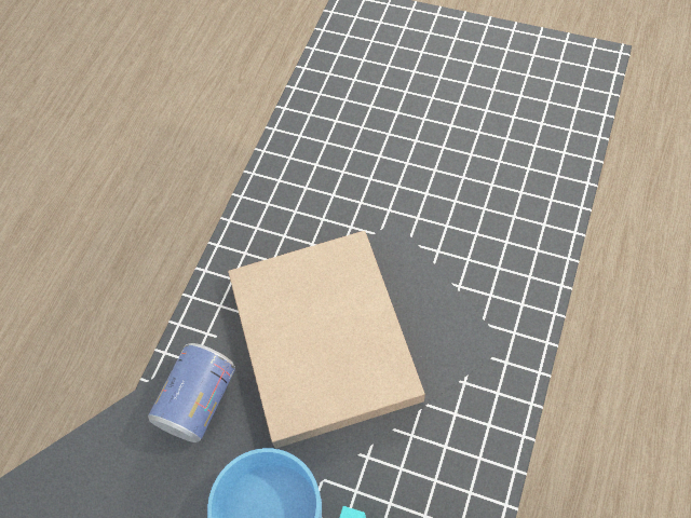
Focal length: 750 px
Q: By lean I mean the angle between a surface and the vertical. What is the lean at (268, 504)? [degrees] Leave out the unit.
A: 90
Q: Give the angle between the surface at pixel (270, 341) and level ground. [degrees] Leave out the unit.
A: 0
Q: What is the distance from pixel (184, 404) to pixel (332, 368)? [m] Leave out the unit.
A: 0.19
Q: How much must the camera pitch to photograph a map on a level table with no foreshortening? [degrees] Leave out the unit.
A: 28
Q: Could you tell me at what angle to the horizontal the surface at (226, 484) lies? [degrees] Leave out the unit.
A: 86
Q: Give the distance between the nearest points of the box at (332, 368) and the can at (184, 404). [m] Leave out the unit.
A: 0.02
